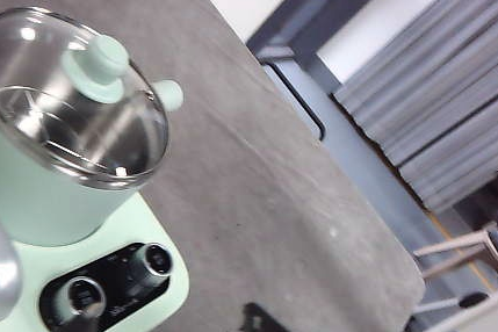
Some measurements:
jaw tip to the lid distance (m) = 0.27
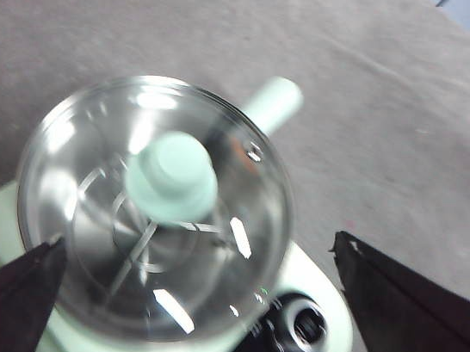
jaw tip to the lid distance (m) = 0.07
